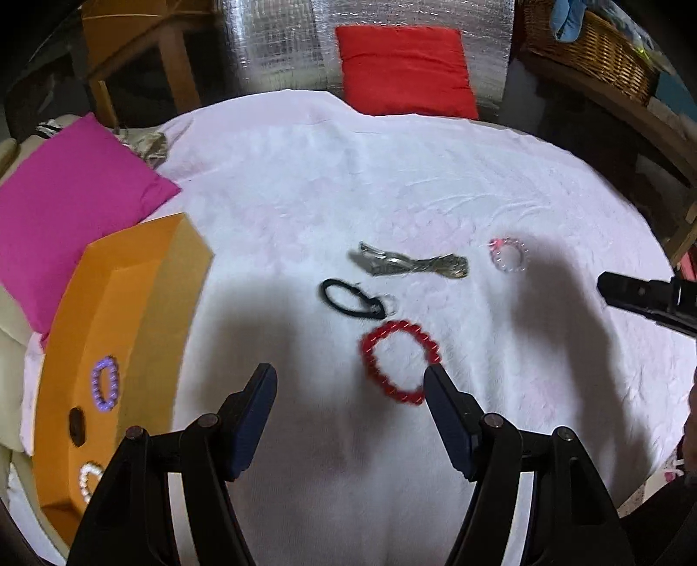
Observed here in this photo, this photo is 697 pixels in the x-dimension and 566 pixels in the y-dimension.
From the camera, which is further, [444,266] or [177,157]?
[177,157]

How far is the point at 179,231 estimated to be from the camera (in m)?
0.19

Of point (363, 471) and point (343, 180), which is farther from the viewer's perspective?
point (343, 180)

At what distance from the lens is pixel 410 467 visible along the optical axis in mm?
146

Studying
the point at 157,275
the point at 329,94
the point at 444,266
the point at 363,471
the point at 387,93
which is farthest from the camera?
the point at 387,93

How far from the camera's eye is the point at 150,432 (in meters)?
0.14

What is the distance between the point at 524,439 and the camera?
6.5 cm

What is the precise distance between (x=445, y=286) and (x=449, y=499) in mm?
170

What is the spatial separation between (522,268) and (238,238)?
0.30 metres

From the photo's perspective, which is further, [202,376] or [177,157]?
[177,157]

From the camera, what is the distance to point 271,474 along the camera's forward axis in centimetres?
14.8

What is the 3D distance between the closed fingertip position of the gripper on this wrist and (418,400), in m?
0.07

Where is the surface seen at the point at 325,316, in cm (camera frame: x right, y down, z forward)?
(-1.8, 1.4, 21.3)

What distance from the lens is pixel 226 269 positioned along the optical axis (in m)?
0.25

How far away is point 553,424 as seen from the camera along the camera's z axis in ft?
0.47

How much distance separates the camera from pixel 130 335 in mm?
212

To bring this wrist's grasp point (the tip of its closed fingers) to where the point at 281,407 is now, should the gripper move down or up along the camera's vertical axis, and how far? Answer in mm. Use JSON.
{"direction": "down", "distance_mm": 42}

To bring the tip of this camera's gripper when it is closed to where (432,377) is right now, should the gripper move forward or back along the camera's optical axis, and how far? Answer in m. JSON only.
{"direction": "back", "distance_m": 0.027}

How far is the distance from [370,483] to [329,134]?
1.584 feet

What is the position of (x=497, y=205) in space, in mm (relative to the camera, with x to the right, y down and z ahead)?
(181, -114, 274)

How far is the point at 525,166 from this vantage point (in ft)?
1.14

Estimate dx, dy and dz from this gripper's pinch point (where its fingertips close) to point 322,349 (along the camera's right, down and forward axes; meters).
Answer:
(-0.019, 0.003, 0.067)

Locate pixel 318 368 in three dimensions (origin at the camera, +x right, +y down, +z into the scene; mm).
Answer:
(-21, 50, 189)

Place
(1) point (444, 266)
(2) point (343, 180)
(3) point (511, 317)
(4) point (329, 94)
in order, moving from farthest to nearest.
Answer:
(4) point (329, 94)
(2) point (343, 180)
(1) point (444, 266)
(3) point (511, 317)

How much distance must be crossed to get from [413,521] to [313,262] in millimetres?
228

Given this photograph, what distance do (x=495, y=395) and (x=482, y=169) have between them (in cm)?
32.8

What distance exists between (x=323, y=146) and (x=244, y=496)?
1.534ft
